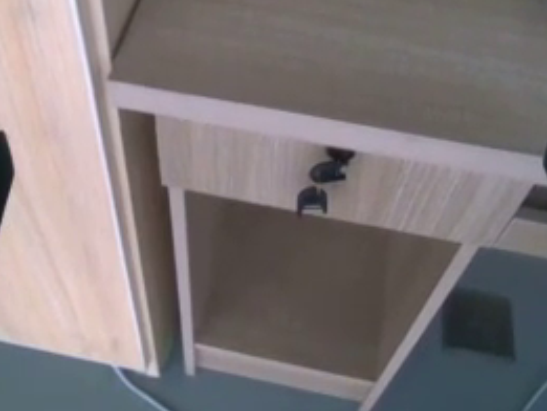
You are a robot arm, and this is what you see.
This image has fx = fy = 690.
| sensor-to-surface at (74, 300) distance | 83 centimeters |
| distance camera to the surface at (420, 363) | 115 centimeters |
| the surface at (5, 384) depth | 105 centimeters |
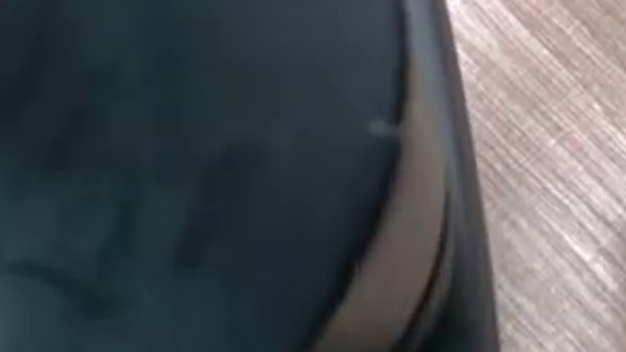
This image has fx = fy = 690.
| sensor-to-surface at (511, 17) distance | 16 centimeters |
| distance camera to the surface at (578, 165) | 15 centimeters |
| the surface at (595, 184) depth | 15 centimeters |
